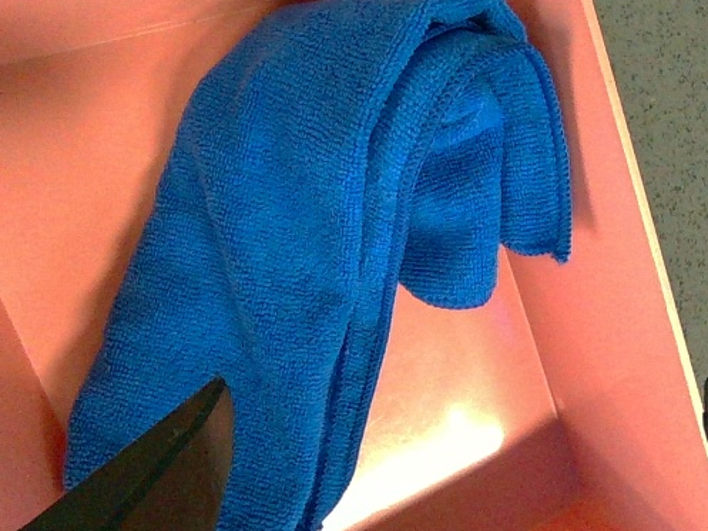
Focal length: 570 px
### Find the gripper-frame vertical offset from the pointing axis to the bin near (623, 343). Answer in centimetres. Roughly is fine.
7 cm down

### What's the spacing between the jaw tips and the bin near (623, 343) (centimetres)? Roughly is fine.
about 15 cm

